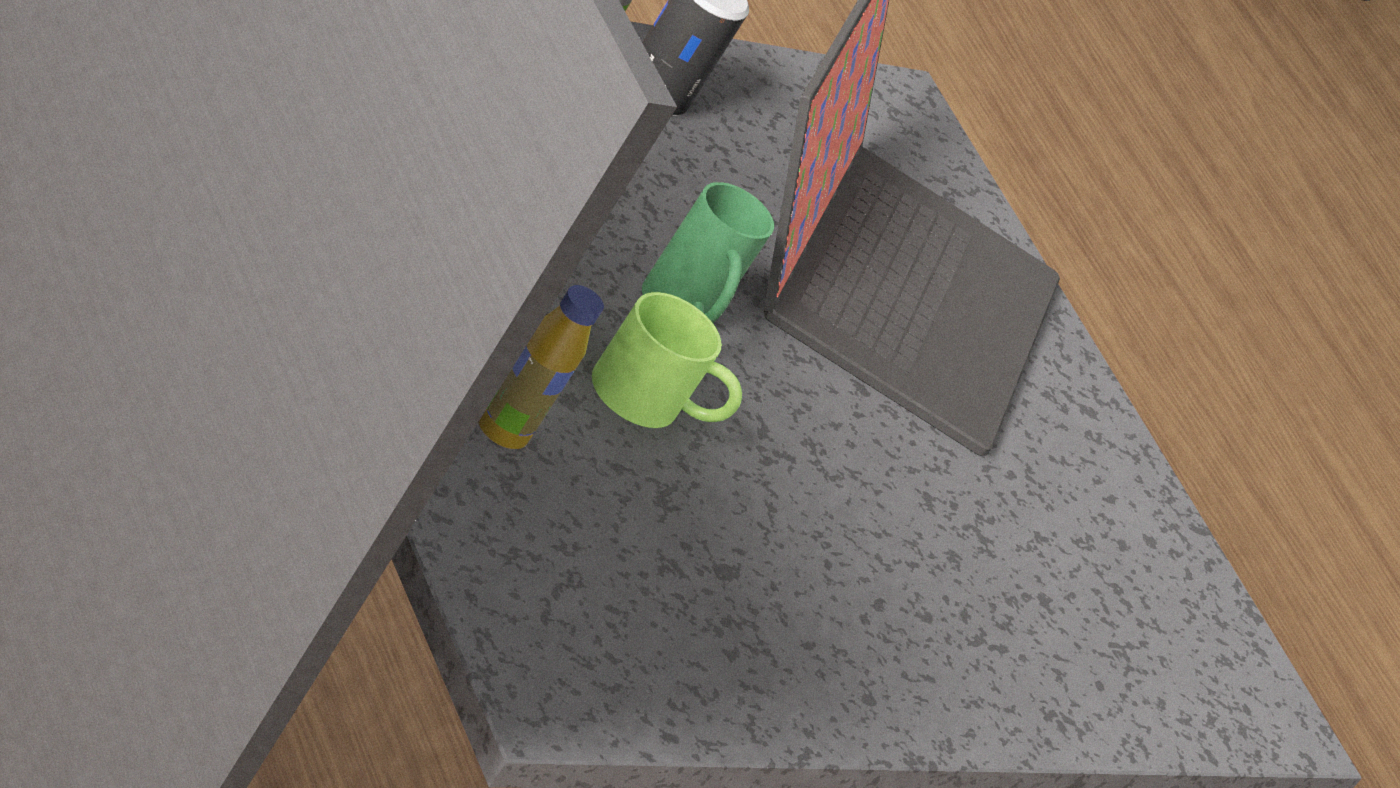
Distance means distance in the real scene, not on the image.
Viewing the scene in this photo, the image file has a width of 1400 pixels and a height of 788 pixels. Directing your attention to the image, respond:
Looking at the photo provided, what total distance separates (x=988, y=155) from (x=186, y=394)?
289.3 centimetres

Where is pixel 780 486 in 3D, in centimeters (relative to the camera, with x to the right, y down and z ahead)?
(6.4, 7.4, 285.9)

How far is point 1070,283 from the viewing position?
16.510 feet

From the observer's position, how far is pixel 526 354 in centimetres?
267.8

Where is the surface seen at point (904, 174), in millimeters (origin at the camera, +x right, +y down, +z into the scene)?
(188, -202, 3293)

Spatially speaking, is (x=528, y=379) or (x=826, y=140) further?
(x=826, y=140)

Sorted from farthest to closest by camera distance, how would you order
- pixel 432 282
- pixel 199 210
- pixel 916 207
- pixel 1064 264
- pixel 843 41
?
pixel 1064 264
pixel 916 207
pixel 843 41
pixel 199 210
pixel 432 282

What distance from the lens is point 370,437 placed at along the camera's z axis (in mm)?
2221

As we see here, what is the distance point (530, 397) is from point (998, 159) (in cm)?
258.6

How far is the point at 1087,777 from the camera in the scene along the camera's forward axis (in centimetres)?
279.0

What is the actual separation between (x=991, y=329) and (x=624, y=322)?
0.47m

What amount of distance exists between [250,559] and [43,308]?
0.37 m

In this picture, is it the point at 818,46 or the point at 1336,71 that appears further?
the point at 1336,71

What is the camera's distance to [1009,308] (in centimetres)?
321.1

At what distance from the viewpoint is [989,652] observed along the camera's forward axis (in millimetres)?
2835

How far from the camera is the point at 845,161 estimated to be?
320.8 cm

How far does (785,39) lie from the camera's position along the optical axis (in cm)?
513.9
